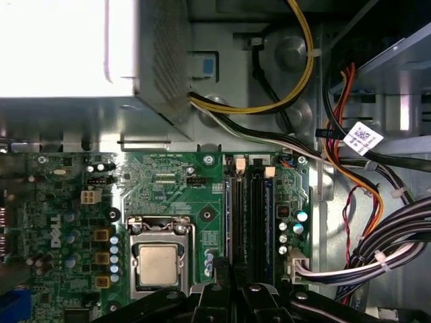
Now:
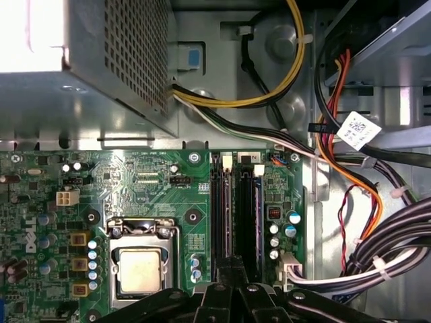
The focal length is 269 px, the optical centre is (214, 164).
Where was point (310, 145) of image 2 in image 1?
[316, 149]
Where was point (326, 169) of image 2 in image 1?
[331, 171]
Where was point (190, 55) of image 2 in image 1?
[205, 64]
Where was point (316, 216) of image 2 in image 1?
[321, 214]
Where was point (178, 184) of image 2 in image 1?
[194, 184]
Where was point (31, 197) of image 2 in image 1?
[57, 196]
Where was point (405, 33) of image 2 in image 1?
[405, 51]
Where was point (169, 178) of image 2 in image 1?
[185, 179]
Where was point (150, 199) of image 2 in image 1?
[167, 198]
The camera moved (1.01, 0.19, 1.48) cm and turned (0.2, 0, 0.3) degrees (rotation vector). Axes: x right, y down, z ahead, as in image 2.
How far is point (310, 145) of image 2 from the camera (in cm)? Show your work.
Match in image 1: (316, 149)
Lens distortion: small
Without the rotation = (316, 149) rotated by (-0.2, 0, -0.3) degrees = (316, 149)
Disparity in x = 316 - 310 = 6 px, too small to triangulate
Estimated depth: about 19.6 cm
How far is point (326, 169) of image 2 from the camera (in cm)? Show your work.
Match in image 1: (331, 171)
Lens distortion: small
Without the rotation = (331, 171) rotated by (-0.2, 0, -0.3) degrees = (331, 171)
Disparity in x = 331 - 326 = 5 px, too small to triangulate
Estimated depth: about 19.7 cm
